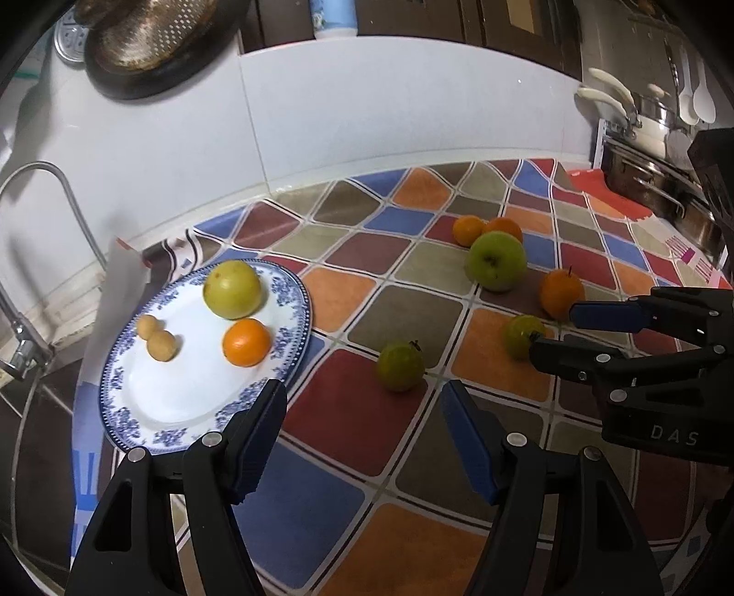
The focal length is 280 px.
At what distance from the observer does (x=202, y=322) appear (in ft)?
0.744

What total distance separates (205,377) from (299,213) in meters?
0.242

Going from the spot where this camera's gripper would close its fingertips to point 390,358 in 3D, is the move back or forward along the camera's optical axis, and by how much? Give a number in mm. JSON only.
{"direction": "forward", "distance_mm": 25}

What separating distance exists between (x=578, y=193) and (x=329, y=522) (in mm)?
589

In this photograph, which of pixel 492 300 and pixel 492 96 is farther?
pixel 492 96

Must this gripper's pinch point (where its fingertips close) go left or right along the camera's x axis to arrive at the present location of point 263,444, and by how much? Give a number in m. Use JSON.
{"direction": "left", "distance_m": 0.033}

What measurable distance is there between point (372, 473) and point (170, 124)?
0.414 meters

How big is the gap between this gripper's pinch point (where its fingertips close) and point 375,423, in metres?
0.036

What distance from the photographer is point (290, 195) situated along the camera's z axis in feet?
1.091

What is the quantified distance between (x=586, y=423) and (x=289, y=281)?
25.2 centimetres

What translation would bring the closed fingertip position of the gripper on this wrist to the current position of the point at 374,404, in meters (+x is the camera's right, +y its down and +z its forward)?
(0.007, 0.020, 0.029)

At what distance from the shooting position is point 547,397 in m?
0.143

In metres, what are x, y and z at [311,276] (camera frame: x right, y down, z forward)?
(-0.049, -0.033, 0.261)

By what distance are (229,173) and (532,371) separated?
39.1cm

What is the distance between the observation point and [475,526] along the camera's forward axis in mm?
100

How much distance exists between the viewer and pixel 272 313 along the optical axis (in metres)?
0.220

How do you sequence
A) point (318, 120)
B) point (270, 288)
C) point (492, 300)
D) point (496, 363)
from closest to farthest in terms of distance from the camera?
point (496, 363), point (492, 300), point (270, 288), point (318, 120)

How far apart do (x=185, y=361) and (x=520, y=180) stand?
1.713 feet

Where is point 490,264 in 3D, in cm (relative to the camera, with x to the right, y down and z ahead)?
(9.7, -3.6, 19.9)

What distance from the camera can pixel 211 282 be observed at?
0.651 feet

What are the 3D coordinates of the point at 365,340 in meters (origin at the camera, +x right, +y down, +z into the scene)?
(0.002, 0.020, 0.198)

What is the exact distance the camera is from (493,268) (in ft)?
0.647

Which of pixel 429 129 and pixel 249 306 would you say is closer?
pixel 249 306

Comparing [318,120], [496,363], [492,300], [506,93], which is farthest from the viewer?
[506,93]

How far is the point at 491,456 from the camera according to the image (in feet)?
0.220

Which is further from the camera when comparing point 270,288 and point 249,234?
point 249,234

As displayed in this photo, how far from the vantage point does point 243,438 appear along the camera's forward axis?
7.4 centimetres
